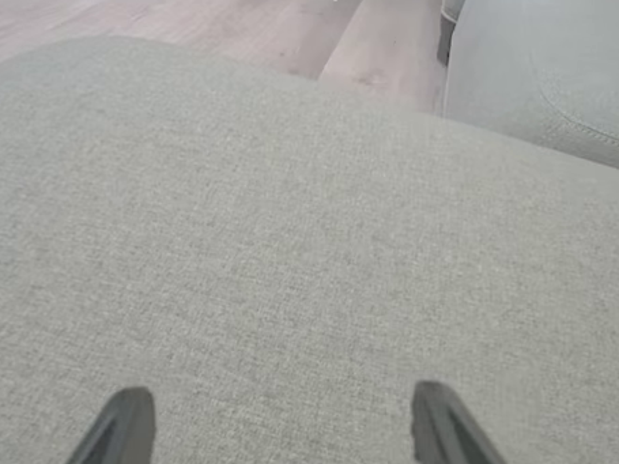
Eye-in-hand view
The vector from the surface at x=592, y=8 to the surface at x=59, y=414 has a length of 988 millimetres.
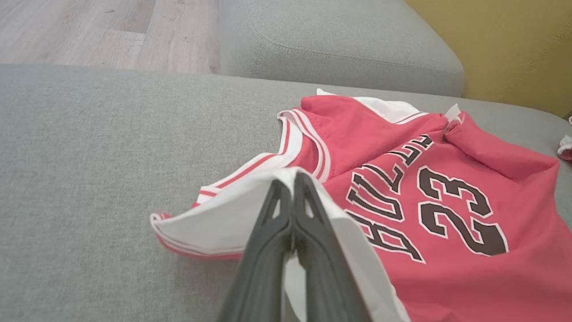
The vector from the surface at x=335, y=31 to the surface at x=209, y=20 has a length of 874 millimetres.
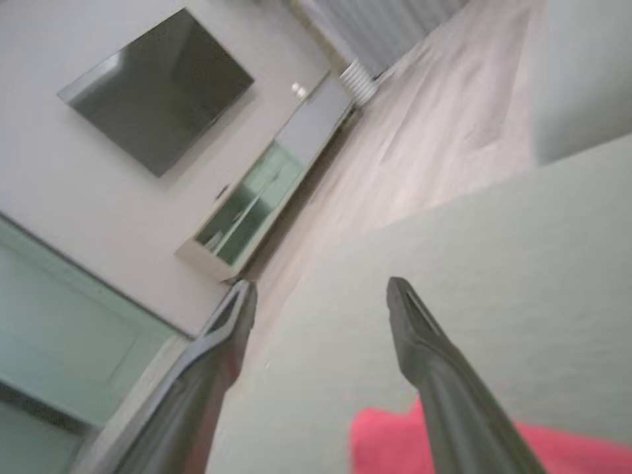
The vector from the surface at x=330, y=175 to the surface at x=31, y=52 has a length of 2035 millimetres.
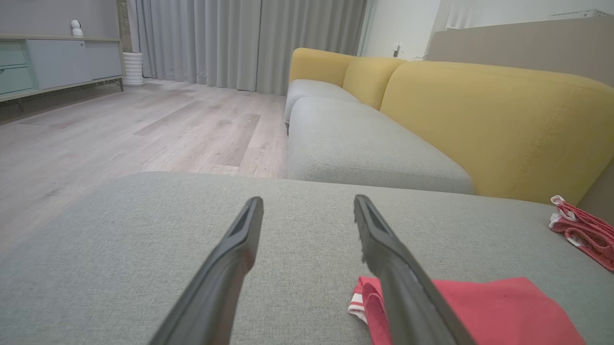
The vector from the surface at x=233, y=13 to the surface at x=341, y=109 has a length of 2904 millimetres.
